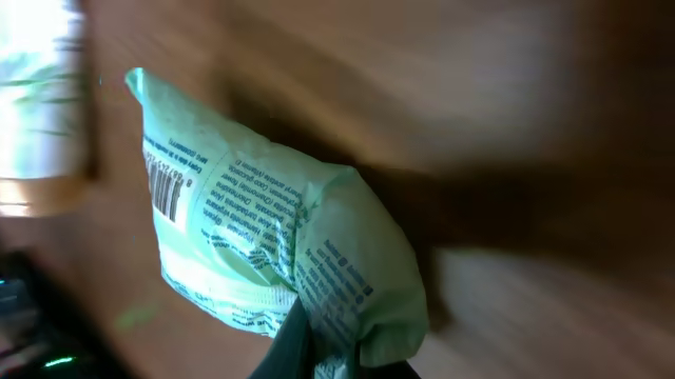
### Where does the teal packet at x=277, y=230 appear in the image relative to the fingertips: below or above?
above

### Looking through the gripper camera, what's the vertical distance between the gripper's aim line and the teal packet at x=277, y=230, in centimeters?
up: 2.5

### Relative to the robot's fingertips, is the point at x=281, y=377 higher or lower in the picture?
lower

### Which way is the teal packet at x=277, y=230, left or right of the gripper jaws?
left

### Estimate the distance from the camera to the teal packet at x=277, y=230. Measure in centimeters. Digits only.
8.8

